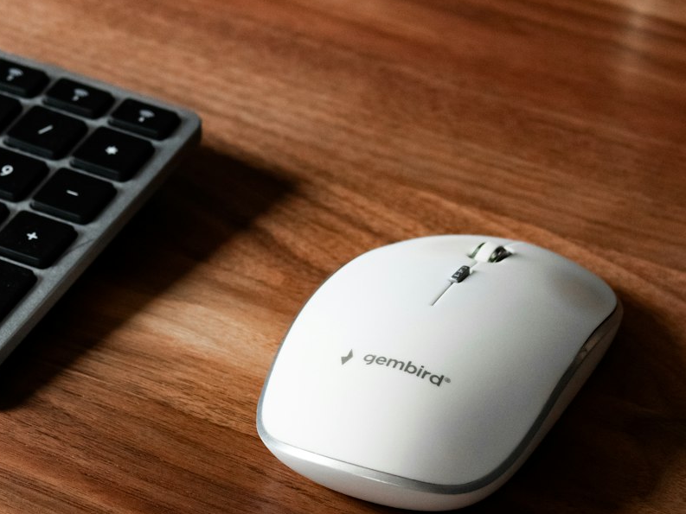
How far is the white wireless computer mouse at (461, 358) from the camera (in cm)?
87.6
